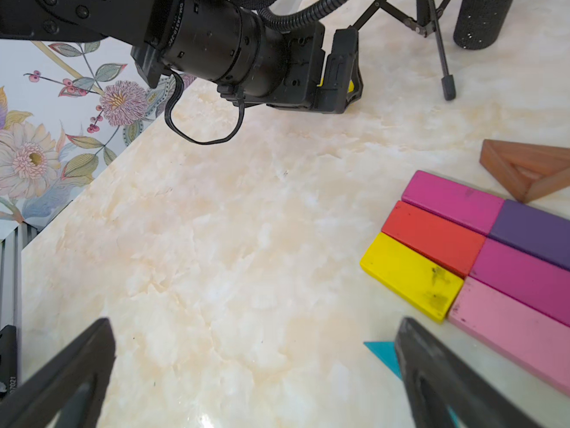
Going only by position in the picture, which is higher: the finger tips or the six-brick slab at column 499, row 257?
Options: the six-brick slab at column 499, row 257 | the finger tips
the six-brick slab at column 499, row 257
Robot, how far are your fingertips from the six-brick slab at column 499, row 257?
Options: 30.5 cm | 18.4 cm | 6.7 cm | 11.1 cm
18.4 cm
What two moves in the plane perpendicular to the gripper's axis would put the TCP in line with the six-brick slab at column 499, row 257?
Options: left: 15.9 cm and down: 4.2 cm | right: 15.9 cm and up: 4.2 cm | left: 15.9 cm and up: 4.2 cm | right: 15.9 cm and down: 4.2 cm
right: 15.9 cm and down: 4.2 cm
